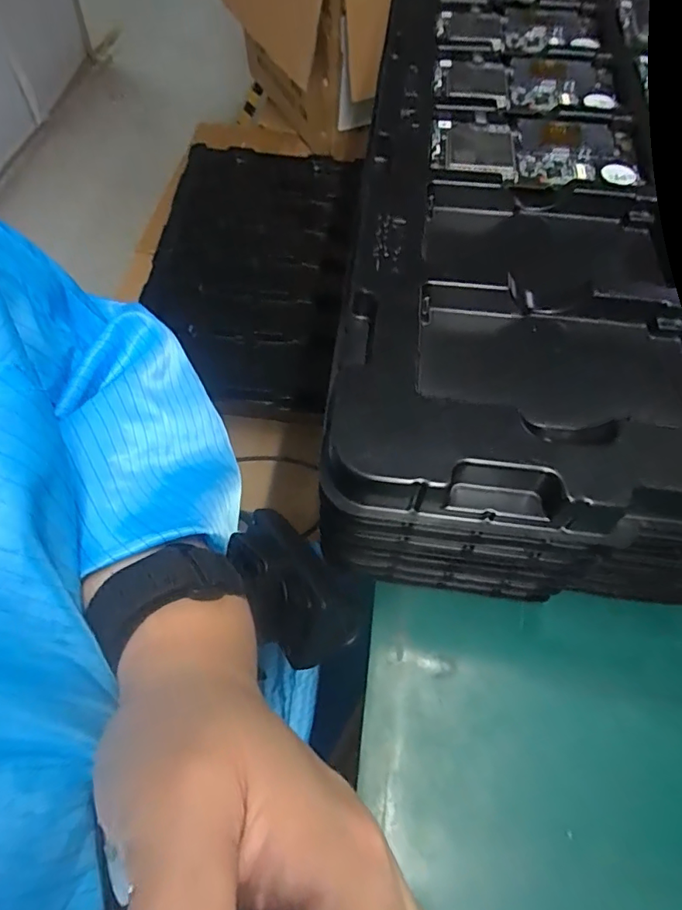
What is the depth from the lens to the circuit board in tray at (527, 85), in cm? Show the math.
Edges: (434, 80), (614, 90)
True size across the line of sight: about 12.7 cm
Size in the image = sqrt((614 - 434)^2 + (90 - 80)^2) = 180 px
Focal length: about 500 px
Distance = focal length * true size / size in the image = 500 * 12.7 / 180 = 35.3 cm
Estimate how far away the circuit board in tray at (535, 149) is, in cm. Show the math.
Edges: (431, 153), (633, 153)
True size across the line of sight: about 12.6 cm
Size in the image = 633 - 431 = 202 px
Distance = focal length * true size / size in the image = 500 * 12.6 / 202 = 31.2 cm
